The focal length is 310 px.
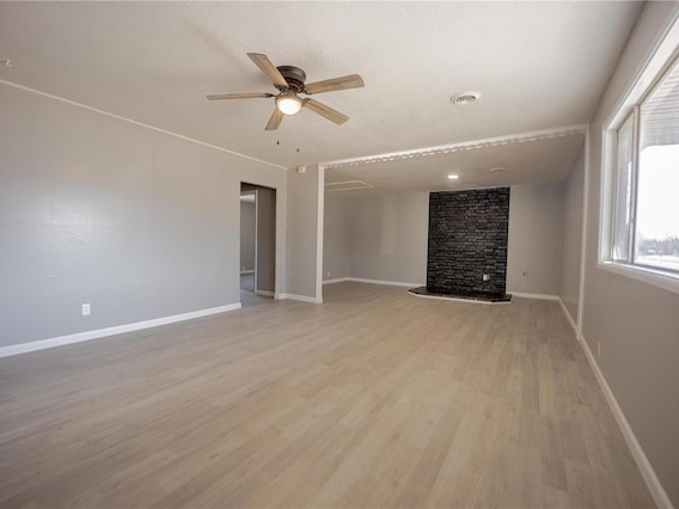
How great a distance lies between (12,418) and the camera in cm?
187

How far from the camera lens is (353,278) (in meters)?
9.28

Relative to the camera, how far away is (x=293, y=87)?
95.4 inches

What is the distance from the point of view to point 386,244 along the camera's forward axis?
8684mm

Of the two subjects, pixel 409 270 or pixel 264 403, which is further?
pixel 409 270

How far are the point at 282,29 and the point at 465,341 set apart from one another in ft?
11.5

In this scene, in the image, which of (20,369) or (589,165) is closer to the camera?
(20,369)

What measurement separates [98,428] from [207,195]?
339 cm

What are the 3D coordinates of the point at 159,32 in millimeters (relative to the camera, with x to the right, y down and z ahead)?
(-1205, -1481, 2041)

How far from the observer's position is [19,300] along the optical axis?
2.86 metres

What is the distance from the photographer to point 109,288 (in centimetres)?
351

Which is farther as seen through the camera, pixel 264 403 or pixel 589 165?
pixel 589 165

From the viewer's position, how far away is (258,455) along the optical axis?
1.62 m

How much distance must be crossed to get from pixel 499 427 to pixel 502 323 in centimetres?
301

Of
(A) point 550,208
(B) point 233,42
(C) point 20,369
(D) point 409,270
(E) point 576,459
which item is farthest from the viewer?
(D) point 409,270

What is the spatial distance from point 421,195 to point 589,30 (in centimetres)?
619

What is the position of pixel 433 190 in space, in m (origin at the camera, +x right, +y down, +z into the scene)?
(2.33, -1.60, 7.93)

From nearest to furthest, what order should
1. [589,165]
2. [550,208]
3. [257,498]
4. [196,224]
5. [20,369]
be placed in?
[257,498] → [20,369] → [589,165] → [196,224] → [550,208]

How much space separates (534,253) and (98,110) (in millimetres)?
7931

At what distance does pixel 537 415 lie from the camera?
83.2 inches

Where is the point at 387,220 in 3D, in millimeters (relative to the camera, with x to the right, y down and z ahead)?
(1318, -939, 8701)

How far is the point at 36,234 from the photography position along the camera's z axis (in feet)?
9.69

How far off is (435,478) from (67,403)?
2.39m
